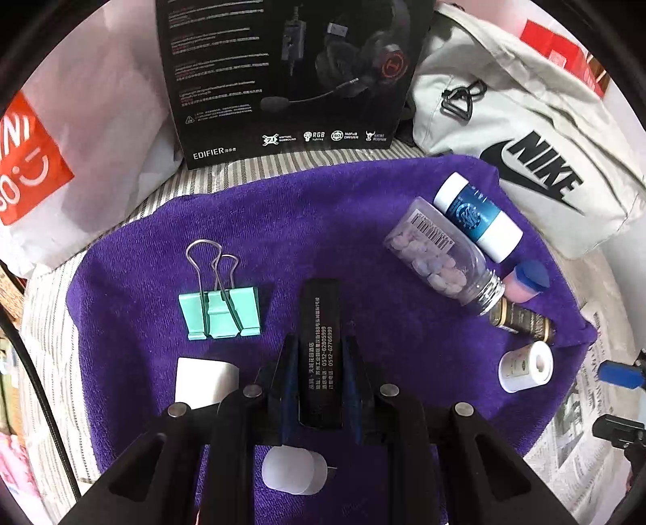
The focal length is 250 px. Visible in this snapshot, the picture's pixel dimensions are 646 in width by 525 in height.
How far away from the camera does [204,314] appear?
114mm

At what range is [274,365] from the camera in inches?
3.80

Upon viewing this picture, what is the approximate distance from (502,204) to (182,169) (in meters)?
0.296

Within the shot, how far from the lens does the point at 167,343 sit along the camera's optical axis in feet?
0.385

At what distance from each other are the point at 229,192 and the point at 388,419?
137 mm

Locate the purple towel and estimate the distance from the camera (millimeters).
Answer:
[323,226], 162 millimeters

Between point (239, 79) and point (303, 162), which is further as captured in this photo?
point (303, 162)

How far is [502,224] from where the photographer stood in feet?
0.465

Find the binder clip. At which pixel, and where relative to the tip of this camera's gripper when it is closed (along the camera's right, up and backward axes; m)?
(219, 308), offset (-0.049, 0.021, 0.015)

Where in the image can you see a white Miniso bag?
[81,133]

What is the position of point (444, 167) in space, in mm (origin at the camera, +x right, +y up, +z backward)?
(104, 94, -173)

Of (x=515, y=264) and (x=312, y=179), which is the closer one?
(x=312, y=179)

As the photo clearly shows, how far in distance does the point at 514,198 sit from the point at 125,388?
14.23 inches

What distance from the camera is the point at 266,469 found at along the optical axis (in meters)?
0.079

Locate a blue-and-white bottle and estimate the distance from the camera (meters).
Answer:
[476, 219], 0.149 meters

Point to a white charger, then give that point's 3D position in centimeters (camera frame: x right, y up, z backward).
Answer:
(206, 381), at (-4.8, -4.2, -9.0)

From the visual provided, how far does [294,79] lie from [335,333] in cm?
18.3

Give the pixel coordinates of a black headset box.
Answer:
(290, 77)

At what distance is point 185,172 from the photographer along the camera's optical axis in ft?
0.622

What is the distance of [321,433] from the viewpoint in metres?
0.106

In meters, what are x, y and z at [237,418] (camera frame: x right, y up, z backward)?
(-0.024, -0.041, -0.062)

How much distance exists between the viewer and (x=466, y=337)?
135mm

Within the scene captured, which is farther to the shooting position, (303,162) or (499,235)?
(303,162)
